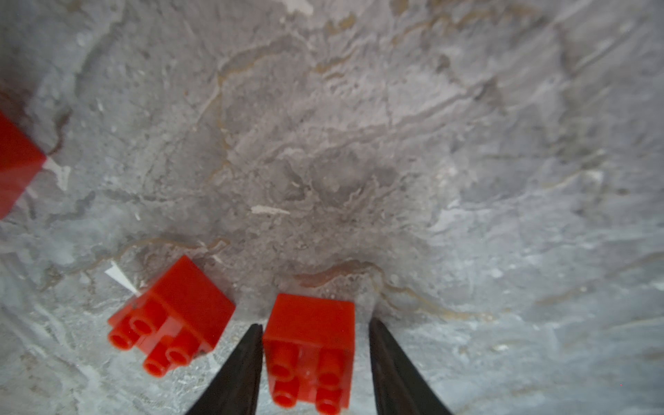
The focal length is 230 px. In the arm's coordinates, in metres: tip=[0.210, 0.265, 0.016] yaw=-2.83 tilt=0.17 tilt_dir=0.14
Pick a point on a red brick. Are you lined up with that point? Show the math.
Red brick: pixel (309, 345)
Where the gripper would land: (320, 336)
Offset right in the picture ≈ -0.002 m
Offset up in the picture ≈ 0.014 m, ignoring height (the point only appears below the landing spot because of the viewpoint)
Picture right, in the arm's axes = (cos(yaw), sin(yaw)) = (cos(-2.83), sin(-2.83)) = (-0.952, -0.307)
Picture up, in the arm's axes = (-sin(yaw), cos(yaw)) = (0.307, -0.952)
Move = offset right × picture right + offset up × picture up = -0.002 × (-0.952, -0.307) + 0.014 × (0.307, -0.952) = (0.006, -0.013) m
New position = tip + move = (0.210, 0.265) + (0.006, -0.013) = (0.216, 0.252) m
Length of the move = √(0.006² + (-0.013)²) = 0.014 m
Lined up (within 0.02 m)? 0.014 < 0.02, so yes
